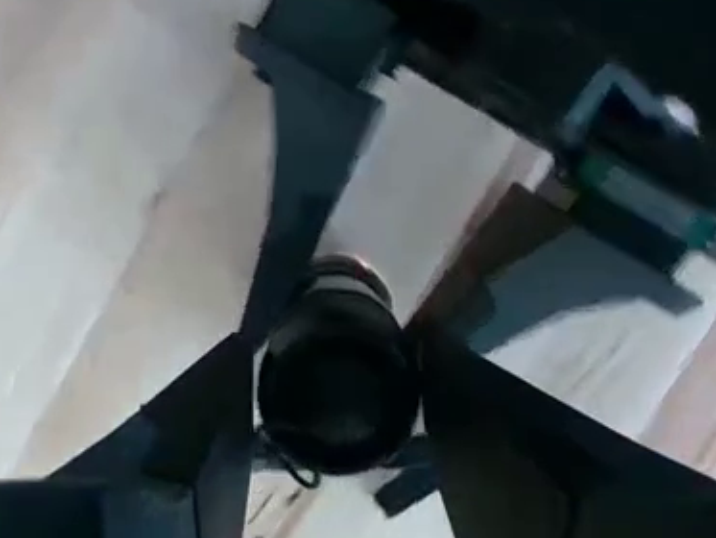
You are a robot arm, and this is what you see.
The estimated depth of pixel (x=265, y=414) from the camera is 3.7 in.
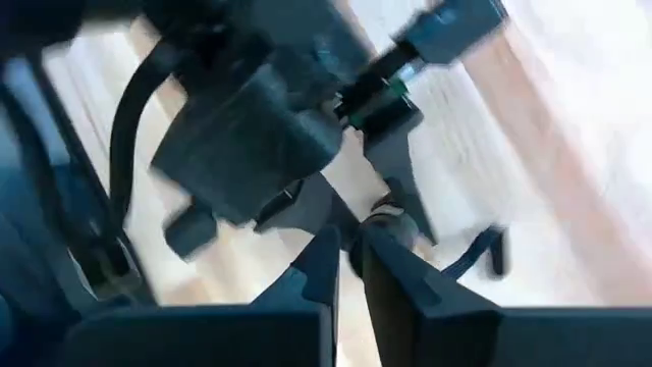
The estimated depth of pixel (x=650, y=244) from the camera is 7.7 in.
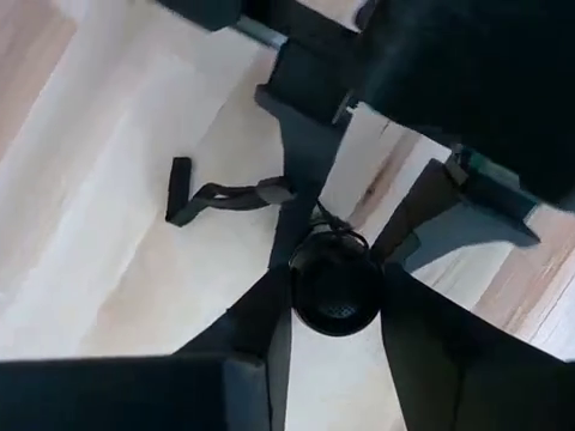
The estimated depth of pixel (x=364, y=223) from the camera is 8.9 in.
